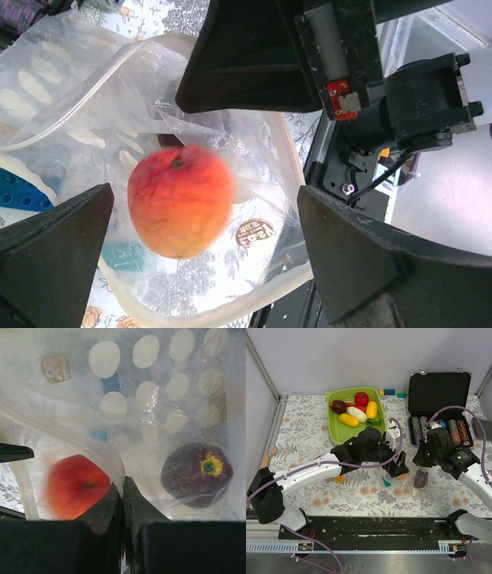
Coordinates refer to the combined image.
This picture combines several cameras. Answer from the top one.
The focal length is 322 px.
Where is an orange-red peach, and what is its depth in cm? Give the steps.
Location: (181, 199)
Edges: (182, 147), (182, 259)
Size in the image = 259 - 147 = 112 px
Physical size: about 6.4 cm
Distance = focal length * physical size / size in the image = 322 * 6.4 / 112 = 18.4 cm
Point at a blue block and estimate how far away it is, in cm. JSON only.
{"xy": [13, 190], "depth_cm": 28.0}
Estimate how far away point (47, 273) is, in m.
0.091
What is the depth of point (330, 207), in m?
0.111
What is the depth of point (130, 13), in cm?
37.0
